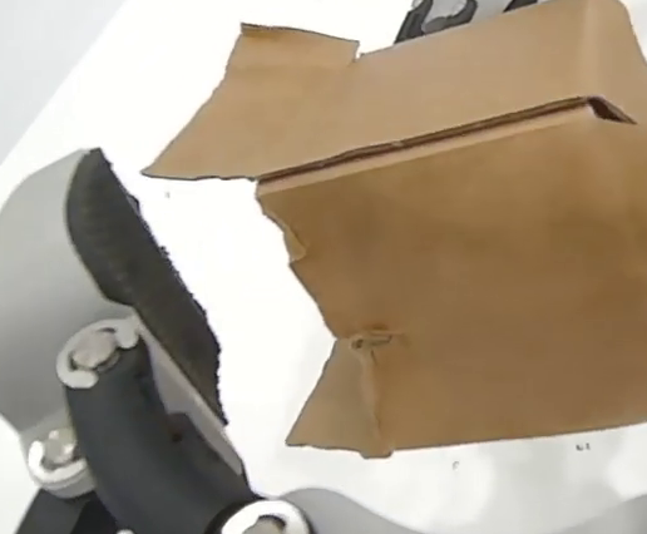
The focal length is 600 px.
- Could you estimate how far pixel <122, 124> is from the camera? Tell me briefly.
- Depth: 45.4 cm.
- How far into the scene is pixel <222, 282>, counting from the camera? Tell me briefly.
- 39.6 cm, roughly.
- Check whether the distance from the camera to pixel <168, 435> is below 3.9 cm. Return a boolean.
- False
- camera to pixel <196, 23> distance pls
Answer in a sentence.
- It's about 46.1 cm away.
